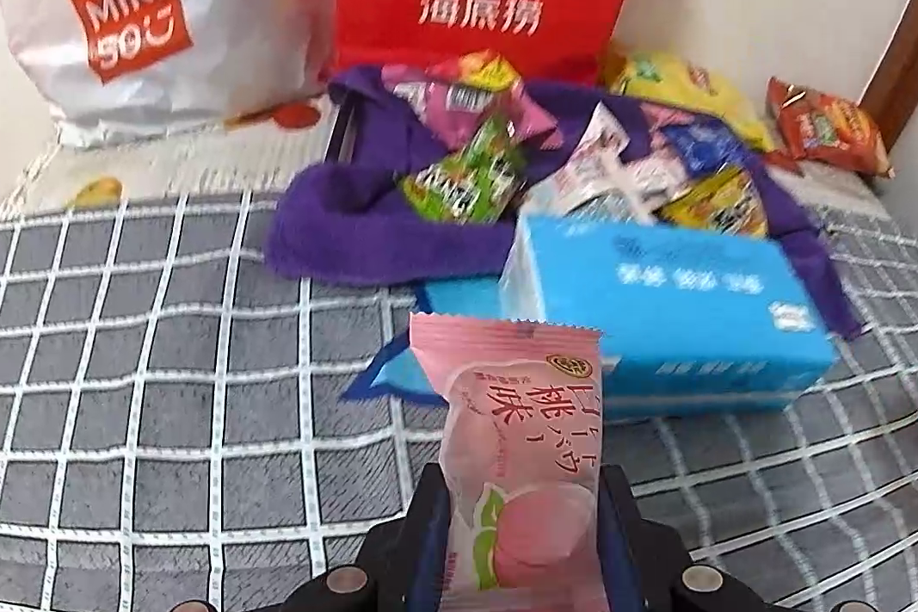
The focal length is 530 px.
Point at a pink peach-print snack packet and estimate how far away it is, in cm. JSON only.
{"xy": [523, 386], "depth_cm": 10.0}
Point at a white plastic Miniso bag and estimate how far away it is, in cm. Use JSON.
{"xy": [150, 9], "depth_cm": 24.5}
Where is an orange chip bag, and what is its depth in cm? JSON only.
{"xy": [820, 126], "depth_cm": 51.1}
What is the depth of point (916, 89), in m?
0.51
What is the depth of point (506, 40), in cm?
37.5
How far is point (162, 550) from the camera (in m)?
0.17
